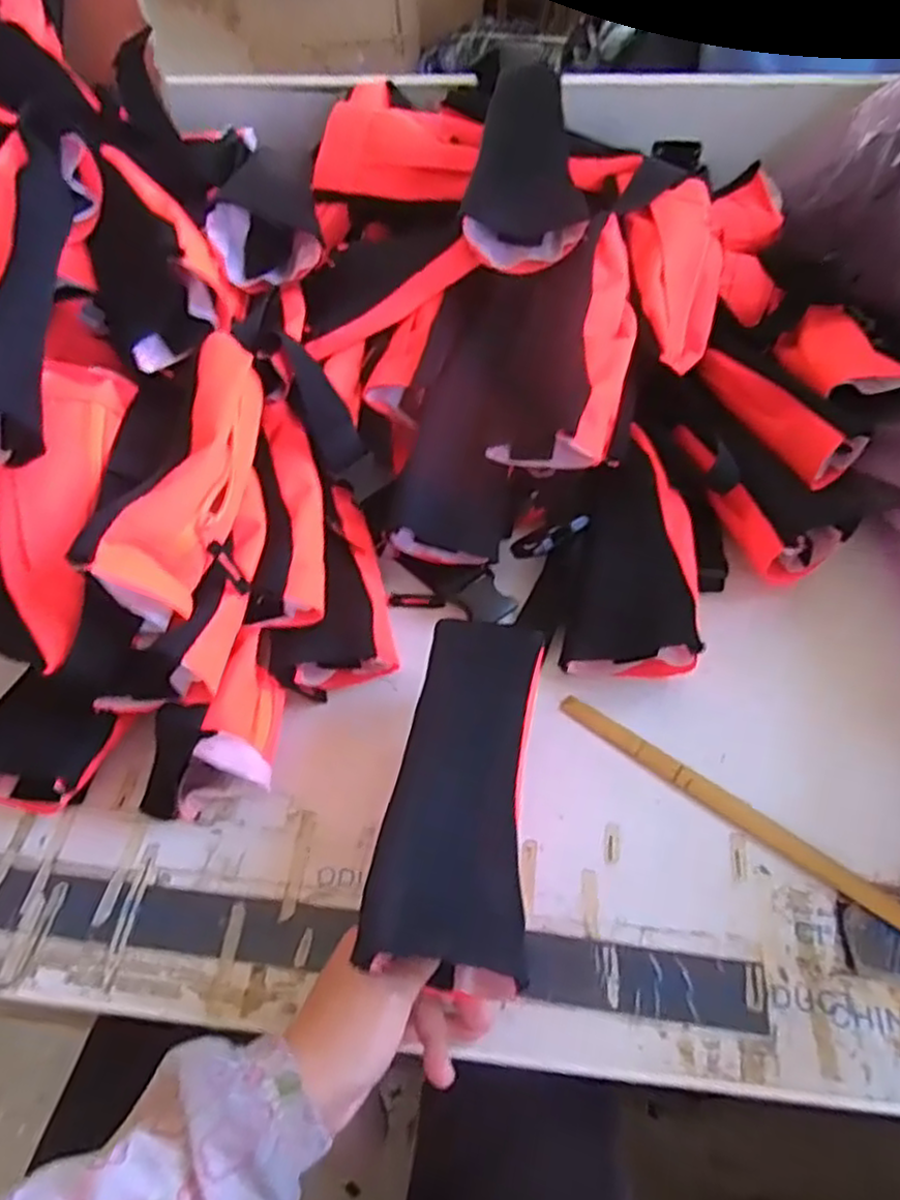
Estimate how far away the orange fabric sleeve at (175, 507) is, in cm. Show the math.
Edges: (258, 375), (113, 599)
True size ≈ 18.3 cm
Size in pixels = √((258 − 113)² + (599 − 375)²) = 267 px
Focal length ≈ 730 px
Distance = focal length × true size / size in pixels = 730 × 18.3 / 267 = 50.0 cm
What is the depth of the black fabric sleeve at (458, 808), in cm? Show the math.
Edges: (488, 623), (435, 989)
True size ≈ 22.7 cm
Size in pixels = √((488 − 435)² + (989 − 623)²) = 370 px
Distance = focal length × true size / size in pixels = 730 × 22.7 / 370 = 44.8 cm
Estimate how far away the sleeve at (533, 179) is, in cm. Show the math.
Edges: (504, 72), (549, 266)
True size ≈ 17.0 cm
Size in pixels = √((549 − 504)² + (266 − 72)²) = 199 px
Distance = focal length × true size / size in pixels = 730 × 17.0 / 199 = 62.4 cm
